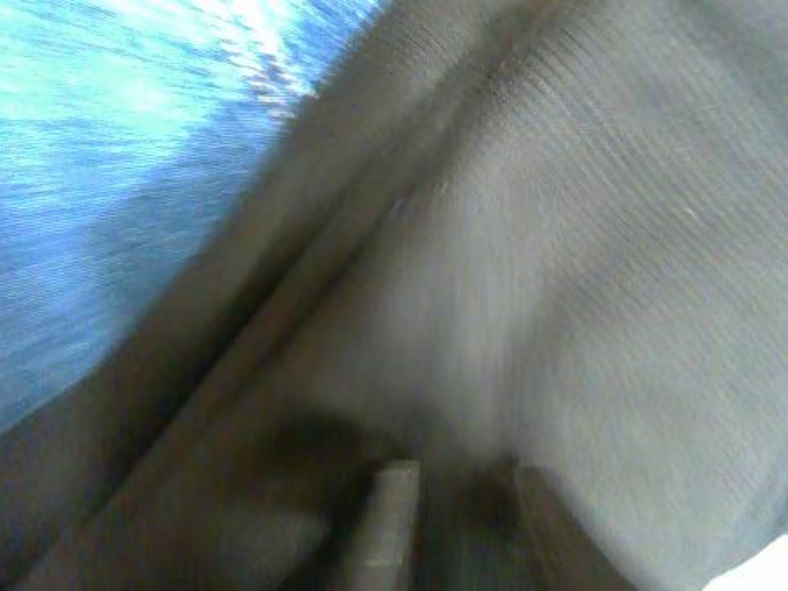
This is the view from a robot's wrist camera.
Project the fingertip-to-blue cloth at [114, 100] vector onto the approach axis: how long is it? Give it in centimetres.
Close to 3.8 cm.
In camera terms, does the TCP go up or down to point at the blue cloth?
That's a move up.
Relative to my fingertips, how far to the side is the blue cloth? Give it in centimetres.
For the blue cloth: 6.7 cm left.
